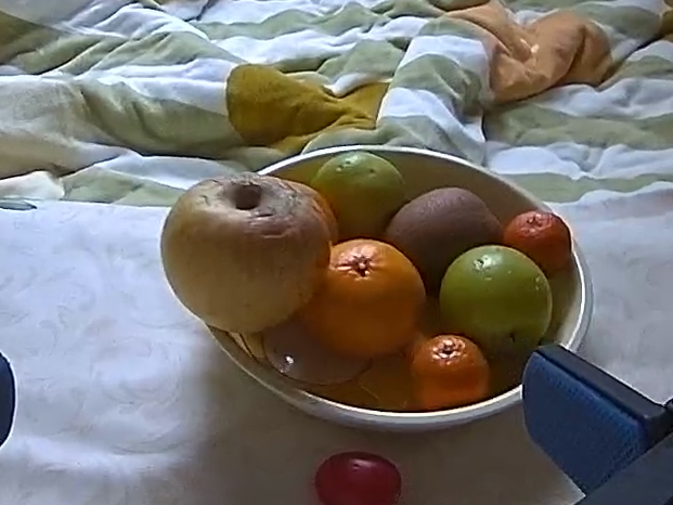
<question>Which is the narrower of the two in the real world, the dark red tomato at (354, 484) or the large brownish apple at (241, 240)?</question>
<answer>dark red tomato</answer>
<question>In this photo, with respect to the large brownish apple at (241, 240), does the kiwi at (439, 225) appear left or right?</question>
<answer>right</answer>
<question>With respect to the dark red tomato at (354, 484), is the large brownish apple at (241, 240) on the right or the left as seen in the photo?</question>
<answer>left</answer>
